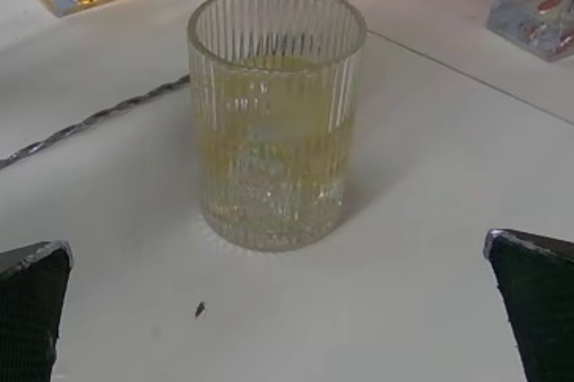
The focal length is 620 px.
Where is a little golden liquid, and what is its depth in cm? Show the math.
Location: (275, 130)
Edge pixels: (202, 157), (350, 147)
Apparent size = sqrt((350 - 202)**2 + (157 - 147)**2) = 148 px
Physical size ~ 6.2 cm
Depth = focal length * physical size / apparent size = 620 * 6.2 / 148 = 26.0 cm
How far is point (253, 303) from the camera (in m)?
0.26
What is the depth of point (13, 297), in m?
0.08
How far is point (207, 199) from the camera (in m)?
0.28
